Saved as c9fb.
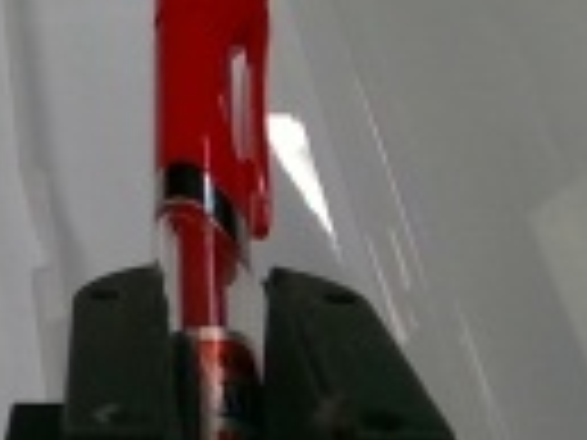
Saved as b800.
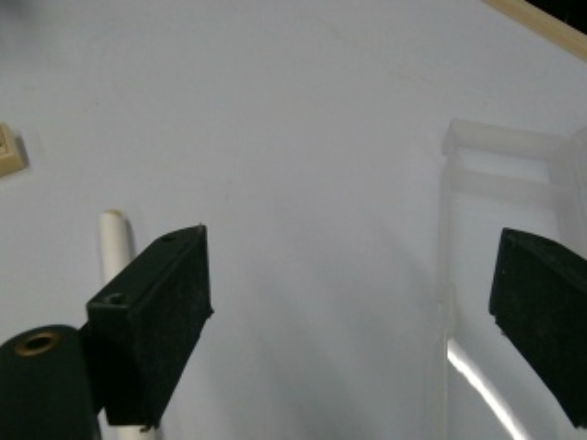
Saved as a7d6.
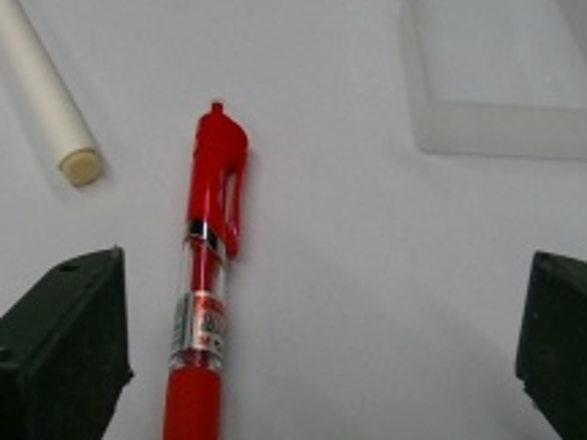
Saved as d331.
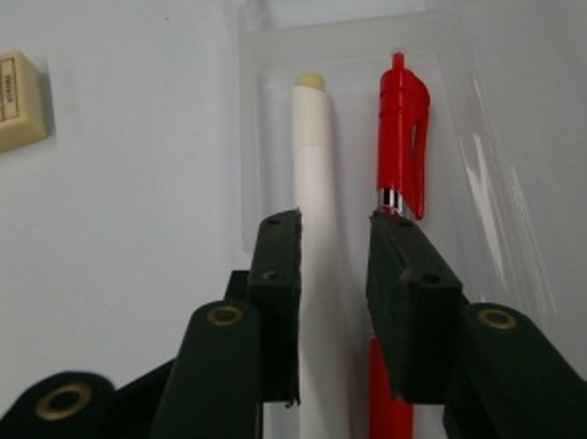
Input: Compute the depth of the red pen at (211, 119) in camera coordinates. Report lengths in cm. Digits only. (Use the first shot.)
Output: 10.6
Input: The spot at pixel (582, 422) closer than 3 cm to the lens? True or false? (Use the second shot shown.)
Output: false
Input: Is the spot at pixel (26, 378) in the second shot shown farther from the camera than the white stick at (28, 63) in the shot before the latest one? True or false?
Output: false
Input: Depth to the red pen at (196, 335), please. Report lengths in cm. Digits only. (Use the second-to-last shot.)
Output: 13.0
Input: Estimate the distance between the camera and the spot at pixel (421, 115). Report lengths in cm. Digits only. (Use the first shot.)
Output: 22.2
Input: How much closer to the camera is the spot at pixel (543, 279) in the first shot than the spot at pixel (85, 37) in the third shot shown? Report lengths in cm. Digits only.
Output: 4.5
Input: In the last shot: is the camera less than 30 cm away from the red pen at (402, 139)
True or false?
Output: true
